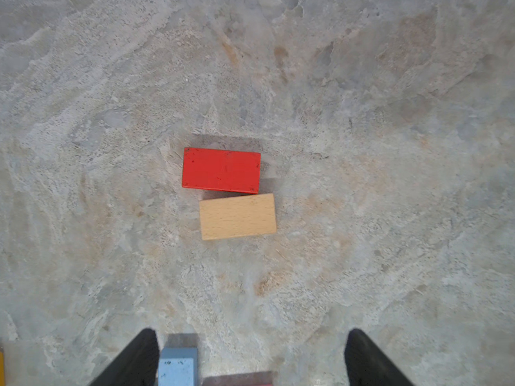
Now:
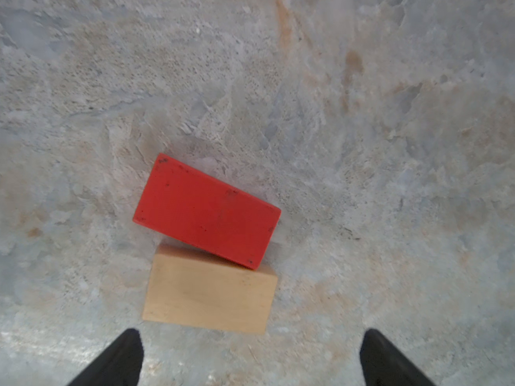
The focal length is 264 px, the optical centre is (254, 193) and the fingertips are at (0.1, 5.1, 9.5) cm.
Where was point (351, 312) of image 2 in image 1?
[342, 209]
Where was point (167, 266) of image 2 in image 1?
[206, 205]
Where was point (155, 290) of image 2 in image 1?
[204, 221]
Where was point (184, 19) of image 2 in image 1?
[178, 77]
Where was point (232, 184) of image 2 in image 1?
[229, 150]
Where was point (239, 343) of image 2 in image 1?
[269, 249]
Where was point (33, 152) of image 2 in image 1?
[129, 173]
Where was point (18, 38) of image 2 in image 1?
[110, 123]
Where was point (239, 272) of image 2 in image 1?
[248, 197]
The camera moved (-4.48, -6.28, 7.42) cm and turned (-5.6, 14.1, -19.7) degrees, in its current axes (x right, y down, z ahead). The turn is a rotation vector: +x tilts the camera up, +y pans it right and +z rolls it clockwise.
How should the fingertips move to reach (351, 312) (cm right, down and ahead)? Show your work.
Same point in image 1: (342, 209)
Lens distortion: small
Without the rotation = (342, 209) rotated by (5.6, -14.1, 19.7) degrees = (269, 200)
Shift in y = 200 - 312 = -112 px
Pixels from centre = 200 - 193 = 7 px
Depth = (focal length * move down - pixels from centre * move ahead) / shift = (264 * (-6.28) - 7 * 7.42) / (-112) = (-1657.92 - 51.94) / (-112) = -1709.86 / (-112) = 15.3 cm
Right of the camera ~ 5.6 cm
Down from the camera ~ 6.5 cm
From the fingertips = (right, down, depth) - fingertips = (5.6, 6.5, 15.3) - (0.1, 5.1, 9.5) = (5.5, 1.4, 5.8) cm
Would the fingertips close on that exact spot? no
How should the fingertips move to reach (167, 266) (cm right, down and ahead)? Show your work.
Same point in image 1: (206, 205)
Lens distortion: small
Without the rotation = (206, 205) rotated by (5.6, -14.1, 19.7) degrees = (138, 149)
Shift in y = 149 - 266 = -117 px
Pixels from centre = 149 - 193 = -44 px
Depth = (focal length * move down - pixels from centre * move ahead) / shift = (264 * (-6.28) - (-44) * 7.42) / (-117) = (-1657.92 - (-326.48)) / (-117) = -1331.44 / (-117) = 11.4 cm
Right of the camera ~ -3.8 cm
Down from the camera ~ 2.9 cm
From the fingertips = (right, down, depth) - fingertips = (-3.8, 2.9, 11.4) - (0.1, 5.1, 9.5) = (-3.9, -2.2, 1.9) cm
Would the fingertips close on that exact spot? no
